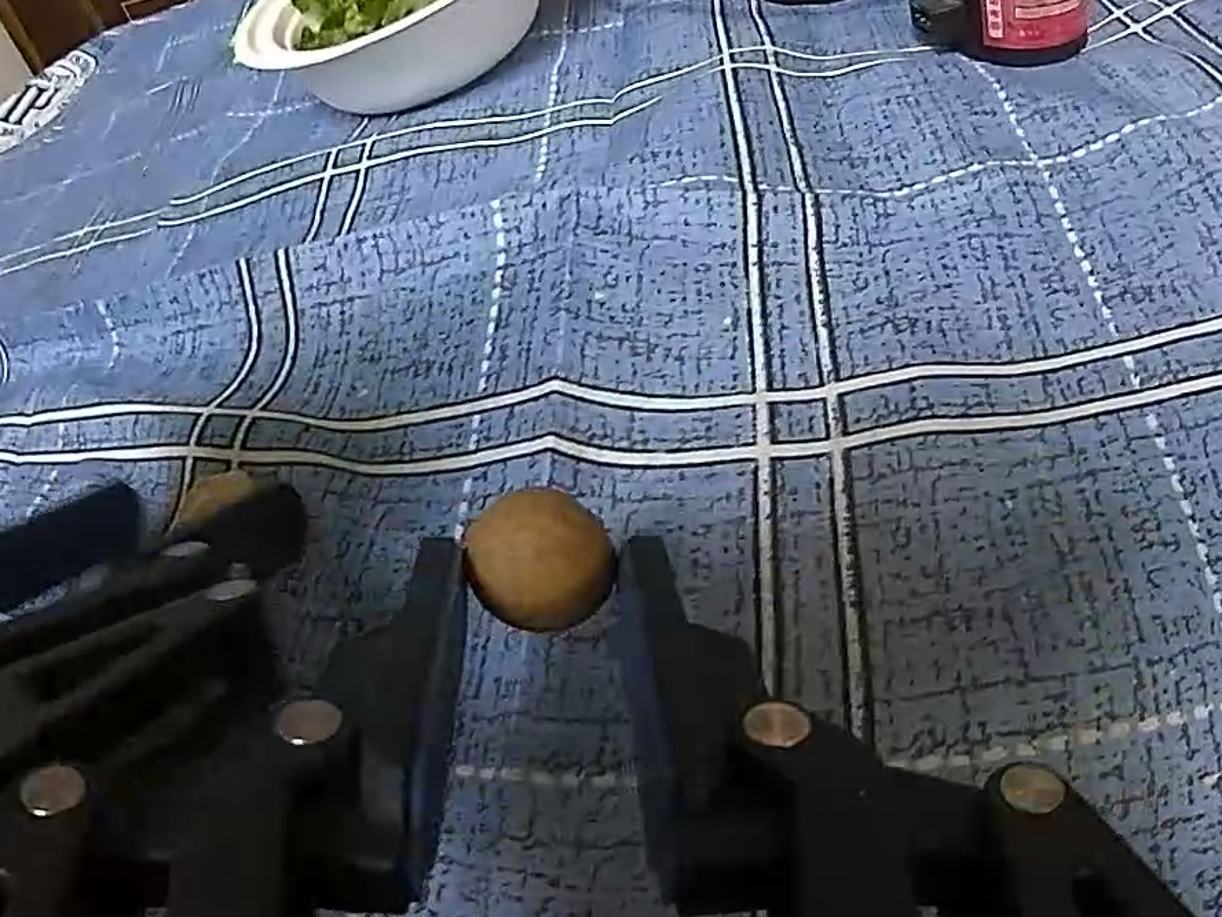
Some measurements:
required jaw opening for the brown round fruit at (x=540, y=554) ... 0.8 in
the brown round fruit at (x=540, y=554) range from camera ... 4.4 in
